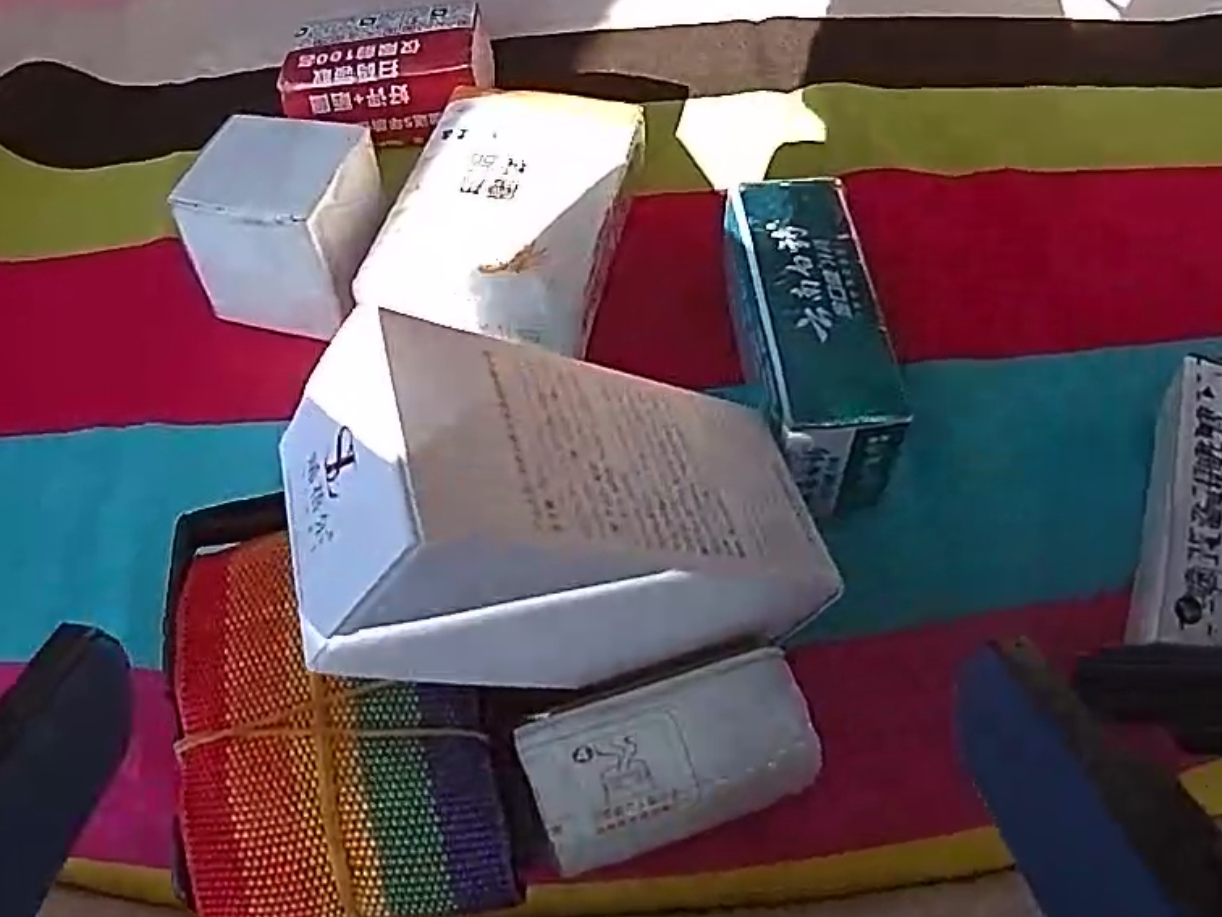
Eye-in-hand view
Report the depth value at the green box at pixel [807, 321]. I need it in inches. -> Approximately 7.5 in.
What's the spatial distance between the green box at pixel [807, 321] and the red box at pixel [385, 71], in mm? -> It's about 142 mm.
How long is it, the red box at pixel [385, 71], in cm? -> It's about 6.0 cm long.
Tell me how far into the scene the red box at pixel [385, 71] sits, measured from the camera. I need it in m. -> Roughly 0.268 m.
